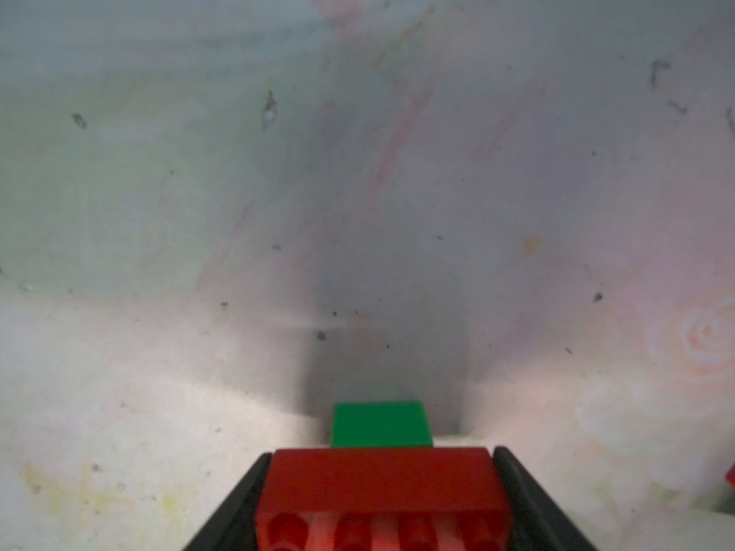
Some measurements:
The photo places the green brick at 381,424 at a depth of 4.0 in.
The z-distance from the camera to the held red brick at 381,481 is 3.1 in.
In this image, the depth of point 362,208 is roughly 3.6 in.
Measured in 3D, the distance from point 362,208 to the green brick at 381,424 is 2.6 in.
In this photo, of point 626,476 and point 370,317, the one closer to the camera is point 370,317.
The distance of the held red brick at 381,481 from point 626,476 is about 5.0 in.
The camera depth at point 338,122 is 3.4 in.
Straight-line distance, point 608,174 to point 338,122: 3.2 in.
